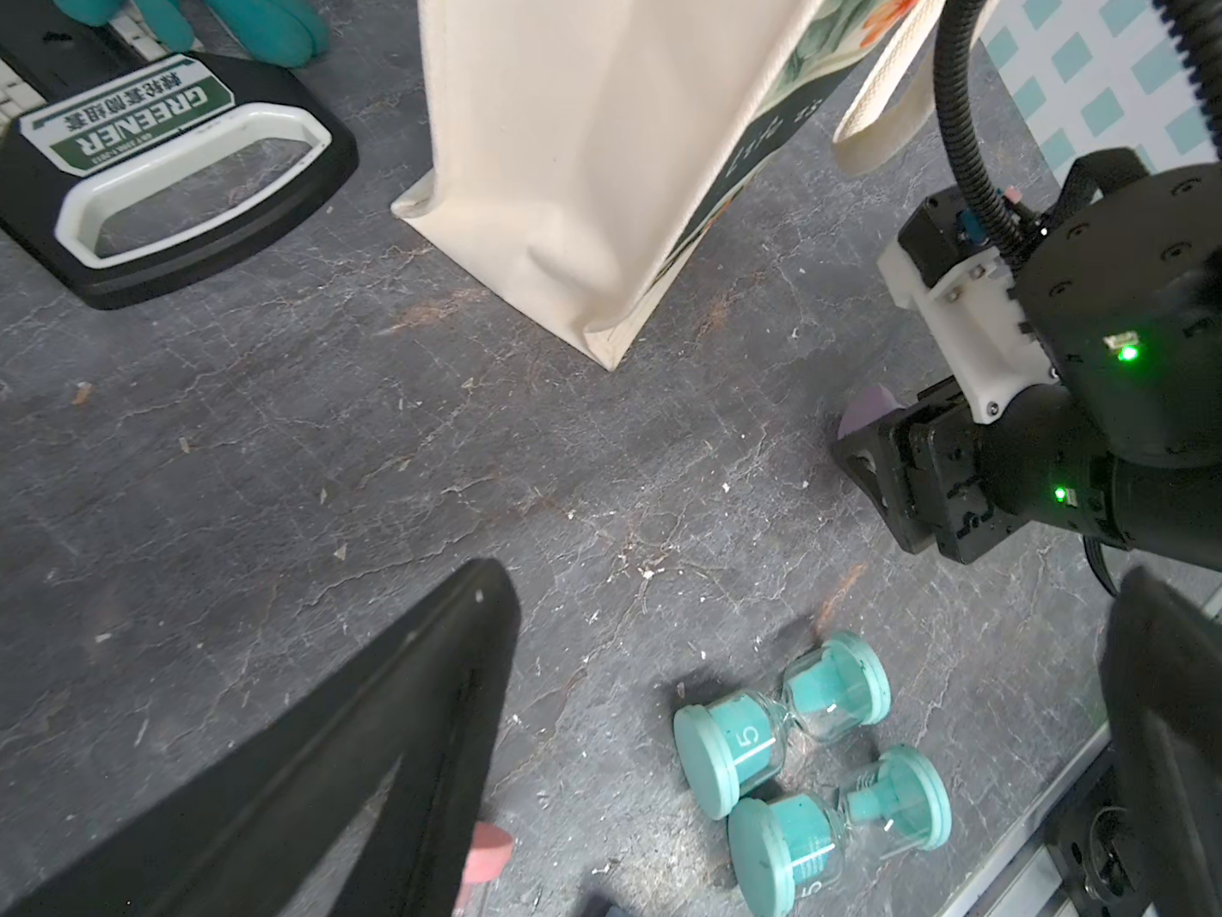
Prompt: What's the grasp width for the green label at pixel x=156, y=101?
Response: 3.4 centimeters

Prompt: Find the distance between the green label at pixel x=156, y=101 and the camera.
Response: 26.3 centimeters

